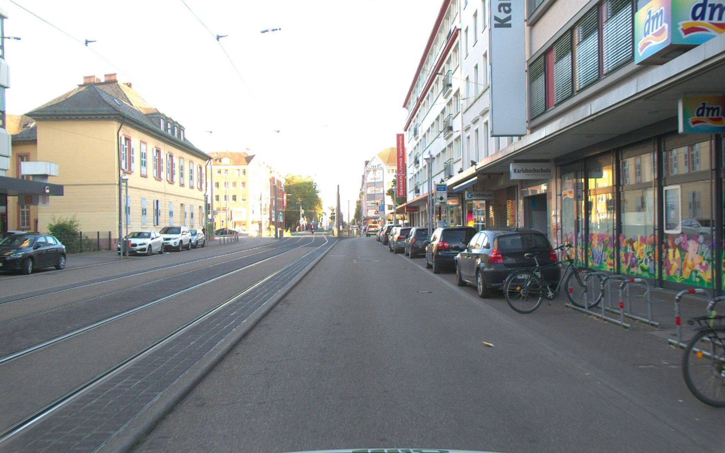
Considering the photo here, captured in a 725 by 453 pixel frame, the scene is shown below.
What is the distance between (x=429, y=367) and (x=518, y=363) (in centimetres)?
105

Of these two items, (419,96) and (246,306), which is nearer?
(246,306)

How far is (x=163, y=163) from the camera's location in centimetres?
5251

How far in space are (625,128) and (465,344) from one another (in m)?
8.04

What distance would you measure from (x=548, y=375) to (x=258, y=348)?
3545mm

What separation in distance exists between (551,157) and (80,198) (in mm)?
34341

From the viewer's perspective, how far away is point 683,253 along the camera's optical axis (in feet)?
40.9

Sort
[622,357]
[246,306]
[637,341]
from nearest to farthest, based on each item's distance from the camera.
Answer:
[622,357] → [637,341] → [246,306]

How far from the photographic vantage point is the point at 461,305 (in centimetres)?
1215

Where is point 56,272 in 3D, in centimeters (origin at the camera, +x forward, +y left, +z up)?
(2475, 1266, -193)

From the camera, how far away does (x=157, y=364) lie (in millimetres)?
6558

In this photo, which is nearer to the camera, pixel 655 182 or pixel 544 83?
pixel 655 182

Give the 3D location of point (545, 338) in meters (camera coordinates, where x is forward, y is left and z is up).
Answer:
(8.49, -2.46, -1.53)

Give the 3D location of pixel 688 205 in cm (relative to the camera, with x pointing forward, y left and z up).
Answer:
(1344, -706, 36)

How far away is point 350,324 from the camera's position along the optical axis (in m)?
9.61

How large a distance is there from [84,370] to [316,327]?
147 inches

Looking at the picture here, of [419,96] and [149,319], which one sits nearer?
[149,319]

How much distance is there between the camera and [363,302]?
1252cm

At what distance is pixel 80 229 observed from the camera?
4199 centimetres

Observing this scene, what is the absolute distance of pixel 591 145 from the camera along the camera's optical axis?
654 inches

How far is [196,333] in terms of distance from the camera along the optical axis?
27.6 ft

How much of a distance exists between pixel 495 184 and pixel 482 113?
20.4ft

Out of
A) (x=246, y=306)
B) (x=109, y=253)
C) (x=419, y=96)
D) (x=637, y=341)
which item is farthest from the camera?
(x=419, y=96)
